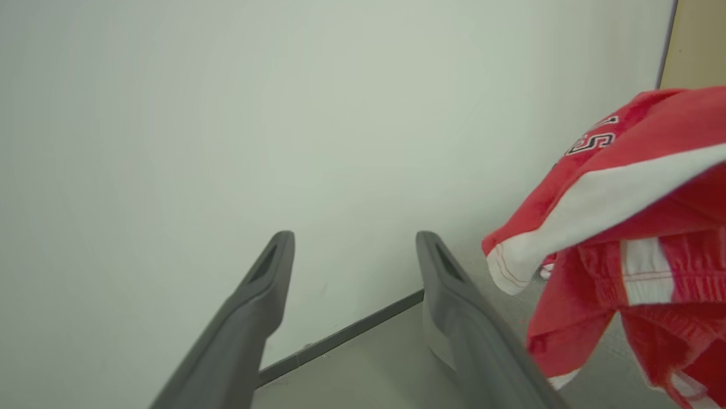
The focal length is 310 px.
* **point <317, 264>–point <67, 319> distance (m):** 0.48
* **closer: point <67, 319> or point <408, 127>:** point <67, 319>
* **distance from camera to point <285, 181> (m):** 0.65
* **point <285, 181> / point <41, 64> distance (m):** 0.42
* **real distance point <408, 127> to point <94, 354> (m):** 0.81
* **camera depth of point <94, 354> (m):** 0.54
